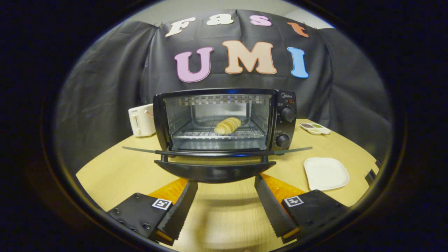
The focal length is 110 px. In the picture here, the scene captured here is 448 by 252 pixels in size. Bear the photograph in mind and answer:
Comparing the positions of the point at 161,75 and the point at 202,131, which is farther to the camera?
the point at 161,75

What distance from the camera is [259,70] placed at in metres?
0.617

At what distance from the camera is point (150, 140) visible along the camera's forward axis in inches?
16.34

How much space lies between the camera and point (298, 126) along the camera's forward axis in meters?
0.585

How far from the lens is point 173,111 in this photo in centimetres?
27.4

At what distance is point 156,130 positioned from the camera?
9.33 inches

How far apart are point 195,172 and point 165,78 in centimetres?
87.0

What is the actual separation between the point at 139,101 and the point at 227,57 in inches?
31.04

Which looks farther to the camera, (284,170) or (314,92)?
(314,92)

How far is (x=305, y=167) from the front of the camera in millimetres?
227

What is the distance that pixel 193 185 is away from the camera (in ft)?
0.398

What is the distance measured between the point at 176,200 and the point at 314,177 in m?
0.284

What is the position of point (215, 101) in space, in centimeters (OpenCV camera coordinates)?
(-2.8, -8.4, 27.9)

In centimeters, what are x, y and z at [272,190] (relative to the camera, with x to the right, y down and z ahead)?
(4.5, 6.8, 9.1)

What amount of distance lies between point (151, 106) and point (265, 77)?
0.687 metres

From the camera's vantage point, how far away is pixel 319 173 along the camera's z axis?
0.195 meters

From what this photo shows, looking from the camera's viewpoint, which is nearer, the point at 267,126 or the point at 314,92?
the point at 267,126

